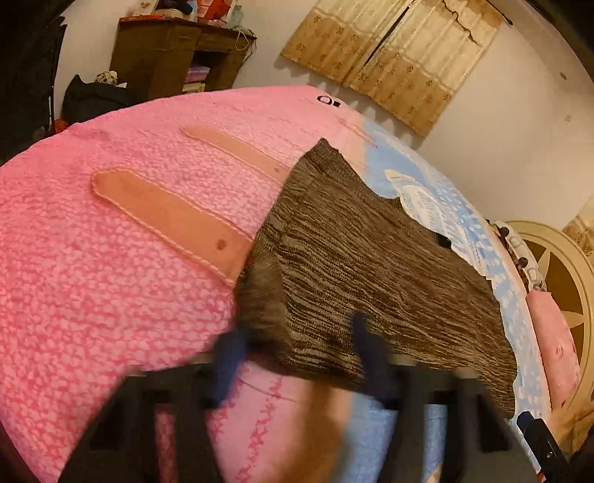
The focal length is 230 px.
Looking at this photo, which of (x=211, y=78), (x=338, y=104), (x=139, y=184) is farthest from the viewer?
(x=211, y=78)

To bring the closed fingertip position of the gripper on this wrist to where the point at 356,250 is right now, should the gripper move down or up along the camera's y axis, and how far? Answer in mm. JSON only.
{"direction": "up", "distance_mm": 39}

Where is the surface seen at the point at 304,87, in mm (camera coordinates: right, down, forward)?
(28, -738, 806)

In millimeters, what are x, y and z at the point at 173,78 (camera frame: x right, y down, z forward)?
(-810, -1150, 976)

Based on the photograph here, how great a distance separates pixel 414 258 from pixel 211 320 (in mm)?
201

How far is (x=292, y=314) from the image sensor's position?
125mm

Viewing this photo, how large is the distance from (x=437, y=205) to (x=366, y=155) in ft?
0.775

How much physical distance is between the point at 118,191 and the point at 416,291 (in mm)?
255

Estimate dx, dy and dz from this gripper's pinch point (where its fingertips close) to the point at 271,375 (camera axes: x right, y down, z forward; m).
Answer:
(-0.013, 0.025, -0.028)

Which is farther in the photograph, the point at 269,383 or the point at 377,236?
the point at 377,236

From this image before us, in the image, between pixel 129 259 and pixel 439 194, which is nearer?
pixel 129 259

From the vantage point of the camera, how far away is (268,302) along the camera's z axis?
0.393 feet

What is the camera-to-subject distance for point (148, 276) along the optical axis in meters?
0.099

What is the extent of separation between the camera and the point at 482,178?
1638mm

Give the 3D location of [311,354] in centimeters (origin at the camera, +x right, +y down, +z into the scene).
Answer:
(0.7, 5.3, 11.5)

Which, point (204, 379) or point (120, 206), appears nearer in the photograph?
point (204, 379)

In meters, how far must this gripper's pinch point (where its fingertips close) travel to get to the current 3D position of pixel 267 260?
0.038

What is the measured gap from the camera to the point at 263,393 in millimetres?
94

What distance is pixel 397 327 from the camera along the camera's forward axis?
154mm

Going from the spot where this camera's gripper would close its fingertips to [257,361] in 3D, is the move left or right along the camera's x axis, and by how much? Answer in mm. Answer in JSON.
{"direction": "left", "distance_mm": 20}

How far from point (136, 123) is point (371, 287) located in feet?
0.951

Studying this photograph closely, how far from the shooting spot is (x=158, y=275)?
0.338 feet

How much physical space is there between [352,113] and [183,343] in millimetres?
1000

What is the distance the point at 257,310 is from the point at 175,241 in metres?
0.063

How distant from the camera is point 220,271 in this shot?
4.88 inches

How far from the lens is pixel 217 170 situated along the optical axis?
17.6 centimetres

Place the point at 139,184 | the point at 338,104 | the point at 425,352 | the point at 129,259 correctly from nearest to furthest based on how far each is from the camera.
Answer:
the point at 129,259 → the point at 139,184 → the point at 425,352 → the point at 338,104
